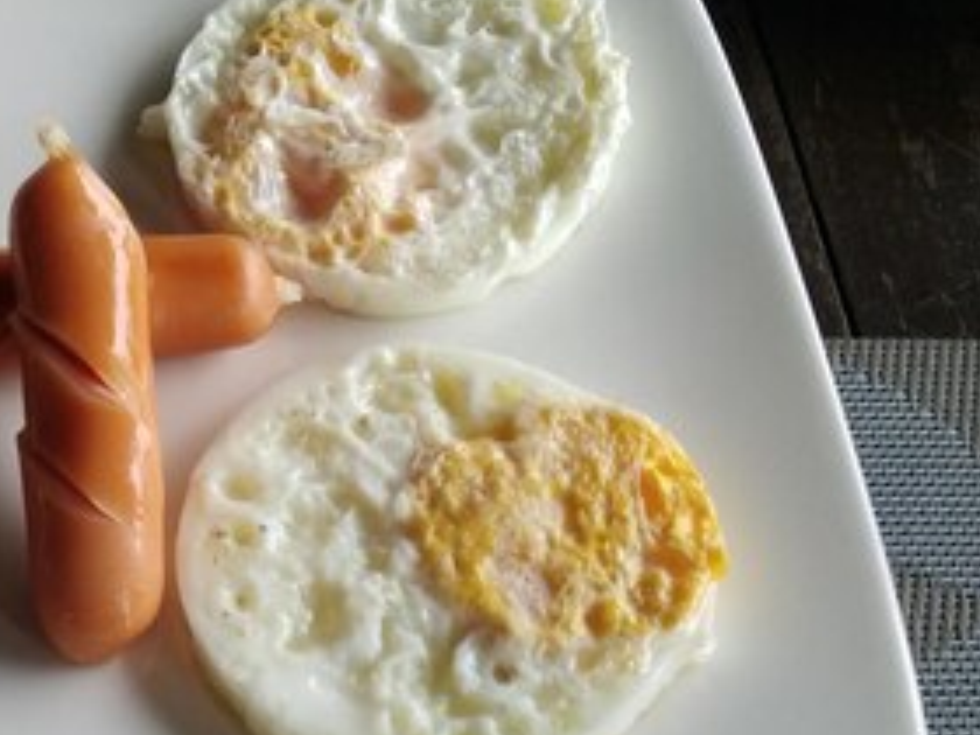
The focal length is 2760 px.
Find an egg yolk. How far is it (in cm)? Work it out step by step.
Position in the image: (568, 526)
Opposite edges: (411, 509), (722, 544)
Size in the image = √((722 - 411)² + (544 - 509)²) = 313 px
True size ≈ 5.0 cm
Depth = focal length · true size / size in the image = 2760 · 5.0 / 313 = 44.1 cm
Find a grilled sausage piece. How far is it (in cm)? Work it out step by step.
Position in the image: (89, 407)
Opposite edges: (61, 134), (103, 652)
Size in the image = √((103 - 61)² + (652 - 134)²) = 520 px
True size ≈ 8.1 cm
Depth = focal length · true size / size in the image = 2760 · 8.1 / 520 = 43.0 cm
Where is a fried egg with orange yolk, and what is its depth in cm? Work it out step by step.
Position in the image: (442, 579)
Opposite edges: (183, 572), (715, 586)
Size in the image = √((715 - 183)² + (586 - 572)²) = 532 px
True size ≈ 8.4 cm
Depth = focal length · true size / size in the image = 2760 · 8.4 / 532 = 43.6 cm
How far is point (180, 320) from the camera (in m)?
0.45
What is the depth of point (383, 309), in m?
0.47
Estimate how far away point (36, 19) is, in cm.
50.2
